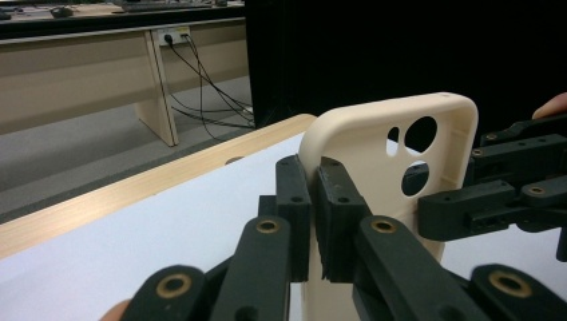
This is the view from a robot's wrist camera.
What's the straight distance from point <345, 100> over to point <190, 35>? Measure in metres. 0.88
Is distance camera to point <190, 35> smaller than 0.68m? No.
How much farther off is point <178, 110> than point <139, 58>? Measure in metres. 0.62
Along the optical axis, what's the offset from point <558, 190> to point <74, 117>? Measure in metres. 1.22
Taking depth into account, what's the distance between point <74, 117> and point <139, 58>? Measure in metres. 0.41
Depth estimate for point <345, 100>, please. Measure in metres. 1.25
